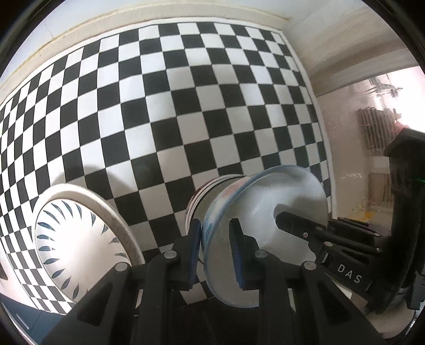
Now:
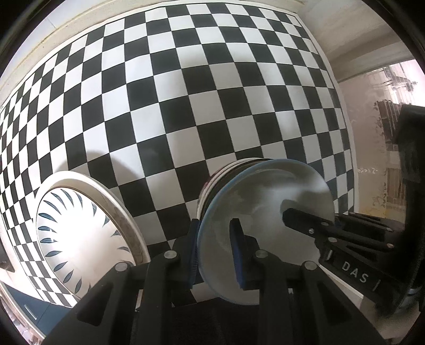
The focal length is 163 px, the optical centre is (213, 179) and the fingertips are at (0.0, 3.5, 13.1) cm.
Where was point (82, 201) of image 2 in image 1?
[81, 212]
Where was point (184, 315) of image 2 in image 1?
[178, 317]
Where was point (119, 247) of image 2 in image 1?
[116, 253]
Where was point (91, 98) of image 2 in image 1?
[87, 114]
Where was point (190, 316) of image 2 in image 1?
[182, 318]
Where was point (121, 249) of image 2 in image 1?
[118, 255]
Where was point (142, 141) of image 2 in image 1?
[135, 158]
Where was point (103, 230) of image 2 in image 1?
[102, 238]
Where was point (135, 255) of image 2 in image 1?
[131, 260]
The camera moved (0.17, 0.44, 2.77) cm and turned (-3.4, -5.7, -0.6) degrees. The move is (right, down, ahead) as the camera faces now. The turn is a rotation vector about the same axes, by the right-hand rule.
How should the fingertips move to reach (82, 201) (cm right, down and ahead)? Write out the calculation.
In image 1: (81, 212)
Lens distortion: too large to triangulate
Depth: about 14.4 cm
Right of the camera: about -15.4 cm
Down from the camera: about 2.6 cm
Offset = (right, down, depth) - fingertips = (-15.4, 2.6, 14.4) - (0.0, 3.5, 13.1) = (-15.4, -0.9, 1.3) cm
Between the fingers? no
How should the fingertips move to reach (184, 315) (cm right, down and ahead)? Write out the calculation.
In image 1: (178, 317)
Lens distortion: too large to triangulate
Depth: about 20.2 cm
Right of the camera: about -5.0 cm
Down from the camera: about 23.0 cm
Offset = (right, down, depth) - fingertips = (-5.0, 23.0, 20.2) - (0.0, 3.5, 13.1) = (-5.0, 19.5, 7.1) cm
Between the fingers? no
